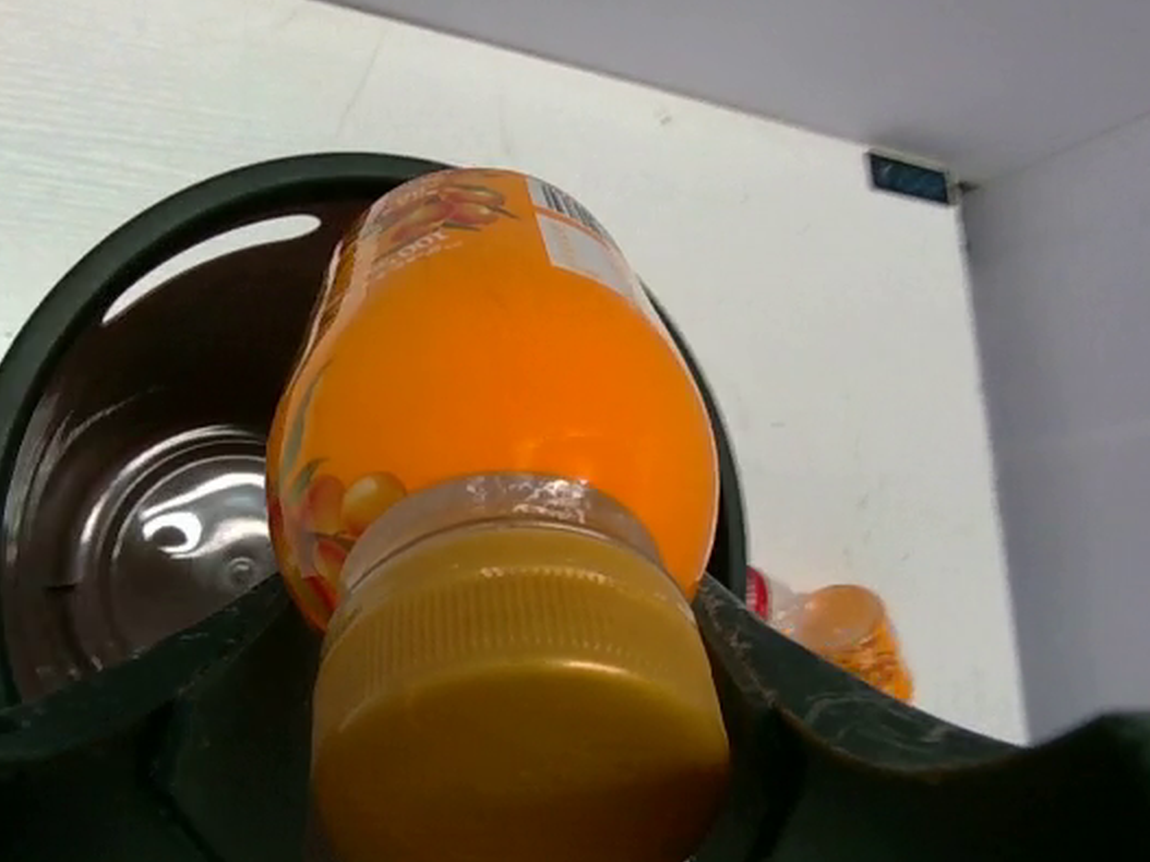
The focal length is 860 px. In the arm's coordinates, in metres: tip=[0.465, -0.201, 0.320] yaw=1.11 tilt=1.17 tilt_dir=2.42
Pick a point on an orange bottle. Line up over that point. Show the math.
Orange bottle: at (494, 448)
Going straight down, the gripper lands at: (498, 576)
Error right in the picture ≈ -0.023 m
Error up in the picture ≈ 0.011 m
Picture right, in the arm's axes = (cos(yaw), sin(yaw)) = (cos(1.11), sin(1.11)) = (0.445, 0.896)
Picture up, in the arm's axes = (-sin(yaw), cos(yaw)) = (-0.896, 0.445)
Move = error right * picture right + error up * picture up = -0.023 * (0.445, 0.896) + 0.011 * (-0.896, 0.445) = (-0.020, -0.016) m
Goal = tip + move = (0.465, -0.201) + (-0.020, -0.016) = (0.445, -0.217) m
Length of the move = sqrt((-0.020)^2 + (-0.016)^2) = 0.026 m
Lined up to begin with (within 0.02 m)? 0.026 >= 0.02, so no
